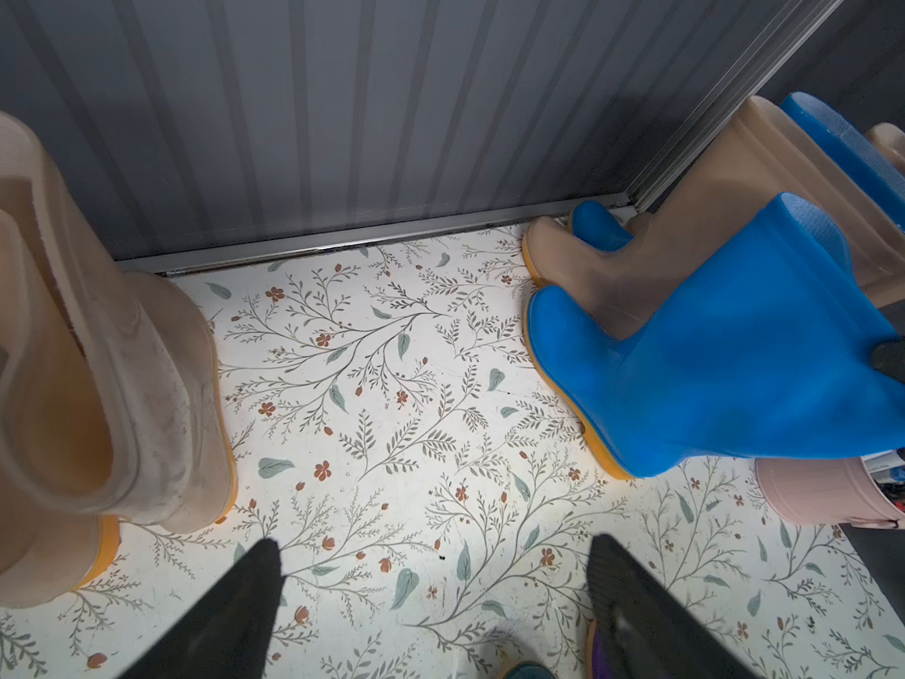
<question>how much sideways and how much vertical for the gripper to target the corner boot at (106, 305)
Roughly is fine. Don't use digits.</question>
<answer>left one hundred twenty-four millimetres and up thirty-three millimetres</answer>
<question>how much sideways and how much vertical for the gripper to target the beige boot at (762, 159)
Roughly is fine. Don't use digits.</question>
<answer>right two hundred seventy-four millimetres and up seventy millimetres</answer>
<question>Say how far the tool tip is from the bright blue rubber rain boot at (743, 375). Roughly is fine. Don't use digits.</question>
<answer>three hundred twelve millimetres</answer>
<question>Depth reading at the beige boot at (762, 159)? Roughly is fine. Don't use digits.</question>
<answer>three hundred fifteen millimetres</answer>
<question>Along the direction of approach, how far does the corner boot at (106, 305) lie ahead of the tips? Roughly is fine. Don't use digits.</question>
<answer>seventy-two millimetres</answer>
